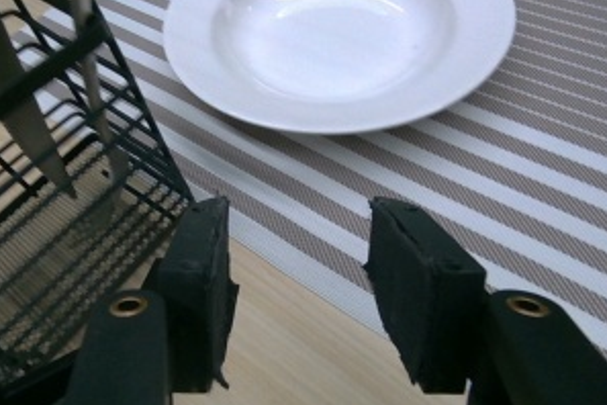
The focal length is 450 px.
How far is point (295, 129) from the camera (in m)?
0.218
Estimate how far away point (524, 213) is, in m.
0.220
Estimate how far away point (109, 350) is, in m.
0.060
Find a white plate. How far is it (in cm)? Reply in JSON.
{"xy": [323, 43], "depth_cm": 29.4}
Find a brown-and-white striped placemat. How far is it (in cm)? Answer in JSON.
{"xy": [546, 168], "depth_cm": 23.3}
